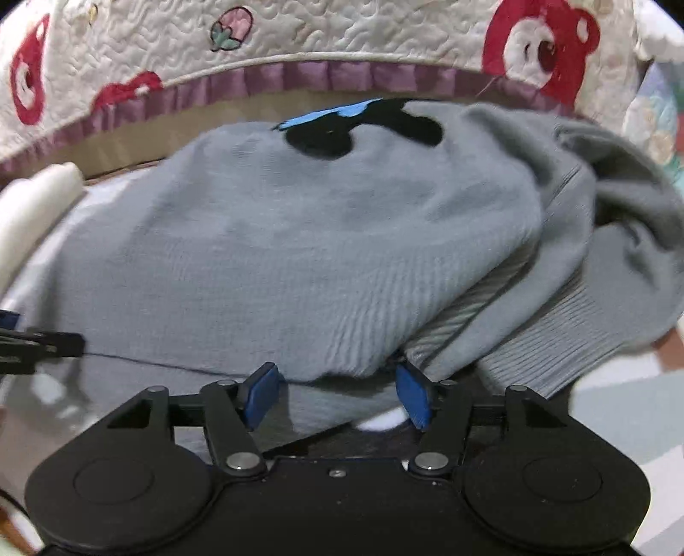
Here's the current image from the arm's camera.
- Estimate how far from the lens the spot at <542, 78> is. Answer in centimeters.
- 26.3 centimeters.
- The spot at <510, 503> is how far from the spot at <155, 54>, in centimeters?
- 57.3 centimeters.
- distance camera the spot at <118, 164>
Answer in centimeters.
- 46.7 centimeters.
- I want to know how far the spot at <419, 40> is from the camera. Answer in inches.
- 11.7 inches.
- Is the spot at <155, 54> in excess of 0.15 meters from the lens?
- Yes.
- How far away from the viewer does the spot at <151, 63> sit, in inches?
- 12.8 inches.
